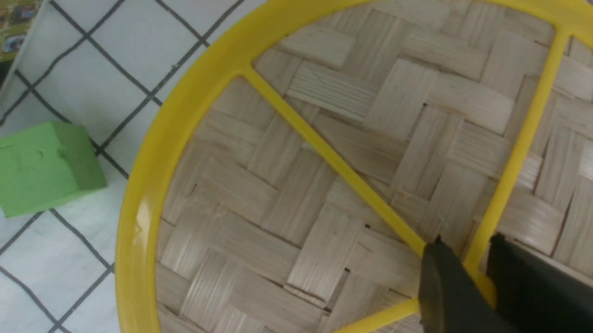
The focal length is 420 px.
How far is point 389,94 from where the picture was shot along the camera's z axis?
14.0 centimetres

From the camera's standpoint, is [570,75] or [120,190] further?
[120,190]

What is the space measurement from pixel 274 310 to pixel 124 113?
6.13 inches

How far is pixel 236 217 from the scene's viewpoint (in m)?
0.14

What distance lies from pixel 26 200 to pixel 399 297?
17.6 cm

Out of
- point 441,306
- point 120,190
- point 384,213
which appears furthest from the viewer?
point 120,190

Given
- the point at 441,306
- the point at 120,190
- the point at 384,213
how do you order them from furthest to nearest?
the point at 120,190
the point at 384,213
the point at 441,306

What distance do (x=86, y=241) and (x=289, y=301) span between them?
0.15 m

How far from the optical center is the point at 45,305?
22.9 centimetres

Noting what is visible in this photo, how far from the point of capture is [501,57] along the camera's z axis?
0.14 m

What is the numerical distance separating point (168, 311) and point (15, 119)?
0.534 feet

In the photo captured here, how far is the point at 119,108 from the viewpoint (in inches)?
9.25

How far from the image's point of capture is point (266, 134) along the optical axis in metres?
0.14

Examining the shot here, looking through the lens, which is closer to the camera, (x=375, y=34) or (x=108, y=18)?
(x=375, y=34)

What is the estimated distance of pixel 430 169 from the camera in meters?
0.14

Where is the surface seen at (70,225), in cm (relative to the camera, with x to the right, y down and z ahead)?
(-12.9, 2.8, 23.1)

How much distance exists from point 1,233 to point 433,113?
23.4 cm

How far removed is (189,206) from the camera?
0.14 m

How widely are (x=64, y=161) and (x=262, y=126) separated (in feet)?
0.38

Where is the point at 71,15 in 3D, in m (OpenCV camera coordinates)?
(-0.133, -0.090, 0.239)

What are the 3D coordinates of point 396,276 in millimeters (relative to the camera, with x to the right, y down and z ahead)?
(28, 32, 132)

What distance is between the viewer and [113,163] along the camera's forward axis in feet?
0.76

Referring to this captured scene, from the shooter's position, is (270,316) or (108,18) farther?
(108,18)
